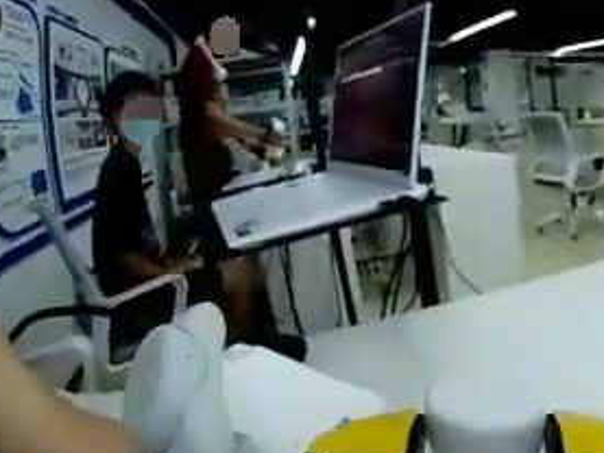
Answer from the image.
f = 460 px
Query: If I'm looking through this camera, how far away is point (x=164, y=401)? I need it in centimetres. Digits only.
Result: 11.1
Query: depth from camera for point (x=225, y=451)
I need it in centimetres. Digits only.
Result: 11.3
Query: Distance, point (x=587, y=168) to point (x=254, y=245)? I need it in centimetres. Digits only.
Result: 313.3
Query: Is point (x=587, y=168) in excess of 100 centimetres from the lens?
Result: Yep.
